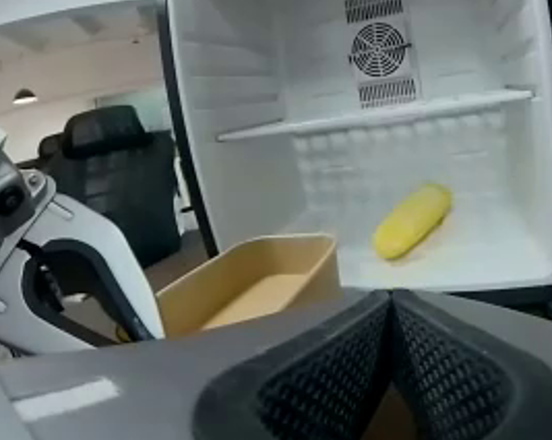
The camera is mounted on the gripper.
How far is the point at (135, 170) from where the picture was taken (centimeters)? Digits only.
128.9
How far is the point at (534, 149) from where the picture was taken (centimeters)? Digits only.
21.7
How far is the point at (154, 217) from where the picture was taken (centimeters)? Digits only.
132.4
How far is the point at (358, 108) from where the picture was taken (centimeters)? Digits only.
45.6
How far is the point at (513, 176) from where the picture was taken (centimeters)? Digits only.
34.4
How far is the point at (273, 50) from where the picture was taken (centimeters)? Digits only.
47.6
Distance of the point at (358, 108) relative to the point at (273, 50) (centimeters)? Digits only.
17.4
